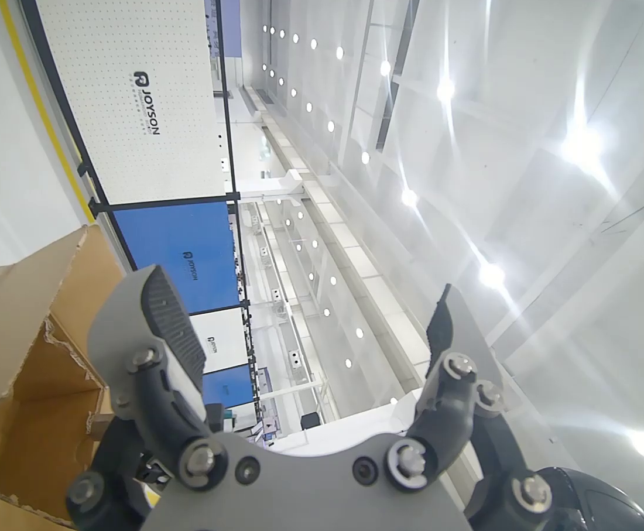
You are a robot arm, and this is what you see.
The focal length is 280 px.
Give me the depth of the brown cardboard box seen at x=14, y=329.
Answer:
The brown cardboard box seen at x=14, y=329 has a depth from the camera of 0.7 ft.
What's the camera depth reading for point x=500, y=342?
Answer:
In this image, the depth of point x=500, y=342 is roughly 17.3 ft.
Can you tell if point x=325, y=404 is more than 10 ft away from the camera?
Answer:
yes
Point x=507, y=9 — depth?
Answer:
The camera sees point x=507, y=9 at a depth of 12.4 ft.
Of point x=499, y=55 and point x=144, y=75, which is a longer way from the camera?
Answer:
Seen from the camera, of point x=499, y=55 and point x=144, y=75 the further one is point x=499, y=55.
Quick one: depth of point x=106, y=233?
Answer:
Looking through the camera, point x=106, y=233 is about 7.4 ft away.
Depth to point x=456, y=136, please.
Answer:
The camera sees point x=456, y=136 at a depth of 16.9 ft.
